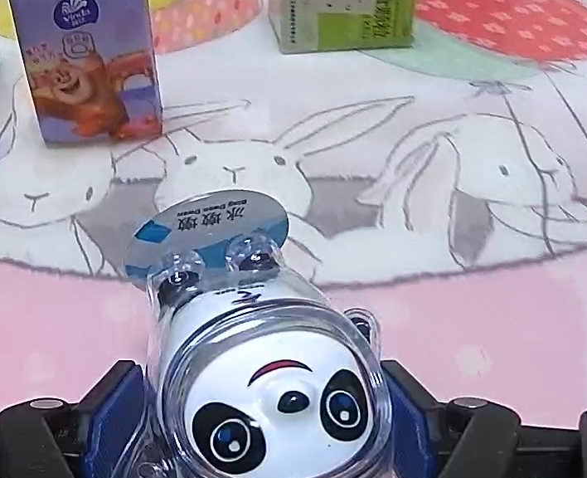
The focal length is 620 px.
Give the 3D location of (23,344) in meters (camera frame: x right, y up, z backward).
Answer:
(-0.079, -0.031, -0.168)

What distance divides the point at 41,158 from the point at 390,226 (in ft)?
0.449

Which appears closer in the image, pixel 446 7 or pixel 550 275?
pixel 550 275

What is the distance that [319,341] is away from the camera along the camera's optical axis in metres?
0.122

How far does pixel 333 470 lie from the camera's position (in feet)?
0.365

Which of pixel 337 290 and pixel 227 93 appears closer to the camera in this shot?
pixel 337 290

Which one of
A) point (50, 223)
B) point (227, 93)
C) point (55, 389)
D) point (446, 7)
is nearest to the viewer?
point (55, 389)

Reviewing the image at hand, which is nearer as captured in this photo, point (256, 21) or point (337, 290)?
point (337, 290)

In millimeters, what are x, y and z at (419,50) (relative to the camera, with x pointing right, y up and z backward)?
(64, 95, -299)

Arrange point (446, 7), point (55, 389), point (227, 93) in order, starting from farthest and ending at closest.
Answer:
point (446, 7)
point (227, 93)
point (55, 389)

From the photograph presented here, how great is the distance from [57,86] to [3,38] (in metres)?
0.138

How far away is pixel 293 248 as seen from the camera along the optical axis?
197 mm

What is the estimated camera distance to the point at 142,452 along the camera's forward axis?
0.122 m

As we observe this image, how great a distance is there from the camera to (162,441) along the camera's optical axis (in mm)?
120

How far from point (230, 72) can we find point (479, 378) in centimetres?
17.9

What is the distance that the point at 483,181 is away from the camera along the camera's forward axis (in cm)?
22.3

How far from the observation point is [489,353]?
16.9 cm

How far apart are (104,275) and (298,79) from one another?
13.3cm

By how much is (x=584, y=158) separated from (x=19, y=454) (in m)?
0.236

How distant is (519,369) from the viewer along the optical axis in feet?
0.539

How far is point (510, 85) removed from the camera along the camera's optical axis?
0.278 meters

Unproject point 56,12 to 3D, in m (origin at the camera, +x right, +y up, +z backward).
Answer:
(-0.080, 0.077, -0.190)
